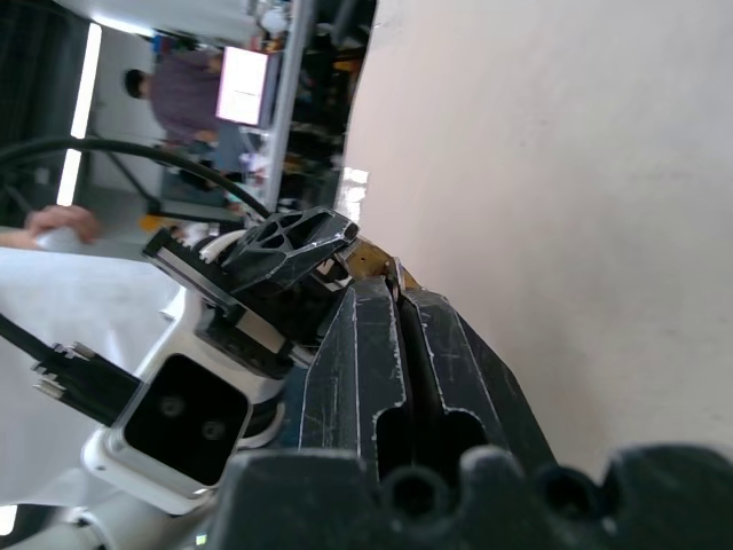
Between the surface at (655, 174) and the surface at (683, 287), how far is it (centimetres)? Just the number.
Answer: 4
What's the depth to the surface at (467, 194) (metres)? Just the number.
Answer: 0.28
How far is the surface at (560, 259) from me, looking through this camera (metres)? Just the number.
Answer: 0.20
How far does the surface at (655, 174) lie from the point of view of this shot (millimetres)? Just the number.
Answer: 163
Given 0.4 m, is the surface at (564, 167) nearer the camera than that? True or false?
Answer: true
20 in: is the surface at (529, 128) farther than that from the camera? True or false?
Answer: false
